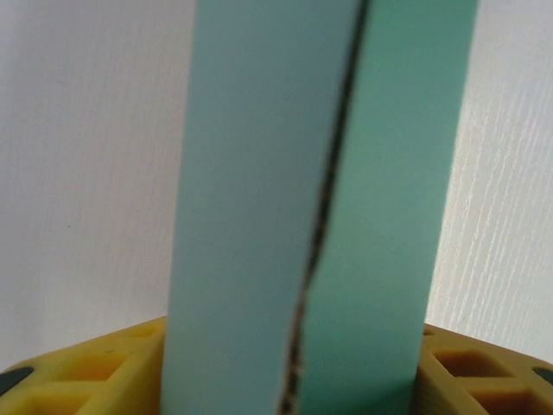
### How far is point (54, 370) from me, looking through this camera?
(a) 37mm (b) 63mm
b

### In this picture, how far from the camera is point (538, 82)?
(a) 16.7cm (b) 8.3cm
a

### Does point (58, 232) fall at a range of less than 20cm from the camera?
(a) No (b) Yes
b

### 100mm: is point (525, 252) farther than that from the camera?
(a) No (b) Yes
b

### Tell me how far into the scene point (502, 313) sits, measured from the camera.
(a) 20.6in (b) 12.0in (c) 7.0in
c

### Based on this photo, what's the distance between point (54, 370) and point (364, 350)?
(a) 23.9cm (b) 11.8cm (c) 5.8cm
c

